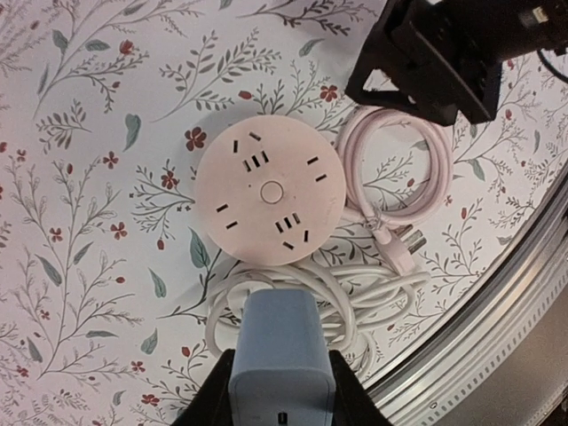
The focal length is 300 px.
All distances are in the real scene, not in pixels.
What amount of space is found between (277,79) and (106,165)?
144 millimetres

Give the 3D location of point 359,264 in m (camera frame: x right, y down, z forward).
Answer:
(0.065, 0.046, 0.244)

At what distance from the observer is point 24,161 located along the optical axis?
190 millimetres

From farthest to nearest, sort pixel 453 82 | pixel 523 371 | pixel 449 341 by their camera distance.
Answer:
pixel 523 371, pixel 449 341, pixel 453 82

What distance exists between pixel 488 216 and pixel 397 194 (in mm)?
117

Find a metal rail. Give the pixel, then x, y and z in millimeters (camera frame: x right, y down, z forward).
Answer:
(497,294), at (249, 99, 279)

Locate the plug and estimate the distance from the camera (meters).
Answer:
[282,350], 0.075 meters

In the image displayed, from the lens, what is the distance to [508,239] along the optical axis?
10.50 inches

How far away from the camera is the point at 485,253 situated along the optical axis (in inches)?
10.41

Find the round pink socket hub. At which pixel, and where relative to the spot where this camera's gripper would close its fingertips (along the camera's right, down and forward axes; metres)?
(268, 191), offset (-0.009, -0.064, 0.102)

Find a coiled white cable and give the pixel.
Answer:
(342, 305)

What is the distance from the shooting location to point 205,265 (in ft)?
0.74

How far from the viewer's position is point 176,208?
0.22 m

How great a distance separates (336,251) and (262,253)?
69 mm

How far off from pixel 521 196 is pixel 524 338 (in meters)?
0.22

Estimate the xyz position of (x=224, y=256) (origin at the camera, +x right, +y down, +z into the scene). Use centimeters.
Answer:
(-4.4, 3.7, 22.8)

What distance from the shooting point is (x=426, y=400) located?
29.3 cm

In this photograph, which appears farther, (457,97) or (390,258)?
(390,258)

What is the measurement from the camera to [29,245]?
0.665 feet

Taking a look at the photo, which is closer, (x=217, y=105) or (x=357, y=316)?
(x=217, y=105)

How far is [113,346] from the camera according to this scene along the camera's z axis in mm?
229
